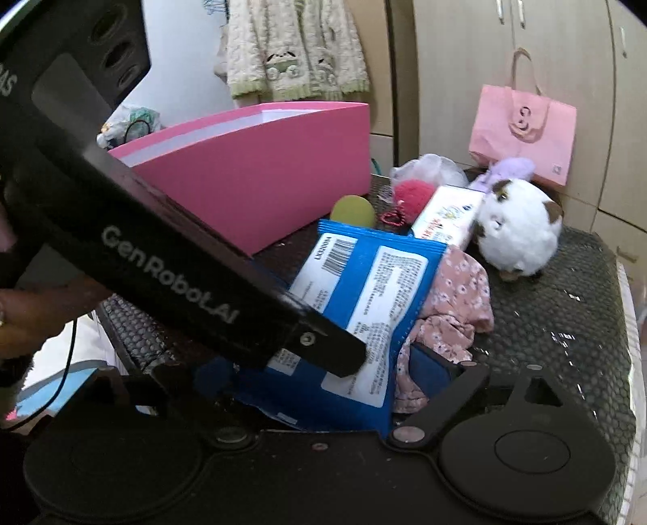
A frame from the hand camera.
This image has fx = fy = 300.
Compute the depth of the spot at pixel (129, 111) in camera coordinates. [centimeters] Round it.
100
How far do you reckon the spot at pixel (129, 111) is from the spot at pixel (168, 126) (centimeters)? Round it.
26
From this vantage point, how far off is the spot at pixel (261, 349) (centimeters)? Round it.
7
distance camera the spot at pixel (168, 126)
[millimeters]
1237
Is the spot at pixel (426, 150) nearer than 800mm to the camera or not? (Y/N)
N
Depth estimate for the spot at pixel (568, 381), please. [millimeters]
130
